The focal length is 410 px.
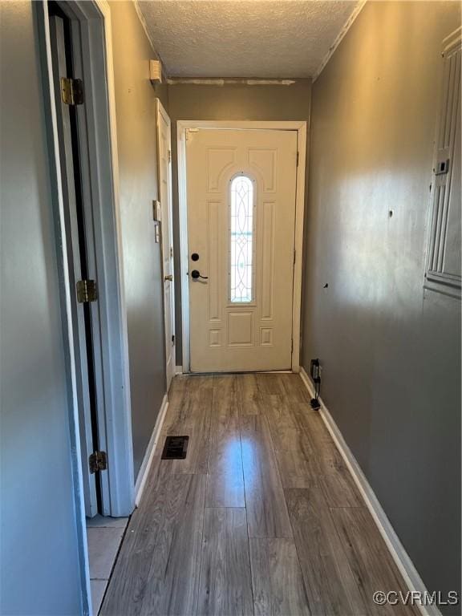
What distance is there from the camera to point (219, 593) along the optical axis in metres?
1.54

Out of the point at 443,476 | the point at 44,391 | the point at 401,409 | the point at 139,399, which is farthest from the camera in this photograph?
the point at 139,399

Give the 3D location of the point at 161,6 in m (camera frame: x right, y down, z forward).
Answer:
(-0.36, -1.57, 2.11)

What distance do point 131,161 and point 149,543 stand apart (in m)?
1.77

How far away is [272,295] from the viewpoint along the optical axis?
143 inches

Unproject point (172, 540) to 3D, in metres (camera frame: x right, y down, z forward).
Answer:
(-0.26, 1.03, 1.80)

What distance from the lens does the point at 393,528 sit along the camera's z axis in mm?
1729

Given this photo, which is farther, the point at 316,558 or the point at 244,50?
the point at 244,50

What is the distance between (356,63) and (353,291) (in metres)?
1.23

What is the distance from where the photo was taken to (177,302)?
11.8 feet

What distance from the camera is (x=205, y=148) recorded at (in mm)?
3361

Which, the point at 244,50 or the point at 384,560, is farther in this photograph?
the point at 244,50

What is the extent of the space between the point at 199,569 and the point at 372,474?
92 cm

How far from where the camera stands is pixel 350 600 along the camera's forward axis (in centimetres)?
151

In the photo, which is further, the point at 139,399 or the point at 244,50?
the point at 244,50

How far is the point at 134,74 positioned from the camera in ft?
6.76

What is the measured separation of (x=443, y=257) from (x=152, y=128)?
199cm

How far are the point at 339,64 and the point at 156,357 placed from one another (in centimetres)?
218

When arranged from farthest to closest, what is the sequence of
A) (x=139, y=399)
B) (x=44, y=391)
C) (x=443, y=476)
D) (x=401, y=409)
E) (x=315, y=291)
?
(x=315, y=291) > (x=139, y=399) > (x=401, y=409) > (x=443, y=476) > (x=44, y=391)

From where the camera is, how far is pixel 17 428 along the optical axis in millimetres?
895

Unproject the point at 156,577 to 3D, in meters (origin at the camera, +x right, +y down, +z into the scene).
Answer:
(-0.30, 1.07, 1.61)

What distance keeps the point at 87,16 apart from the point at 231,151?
1.96 m

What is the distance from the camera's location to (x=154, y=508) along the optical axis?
2.00 meters
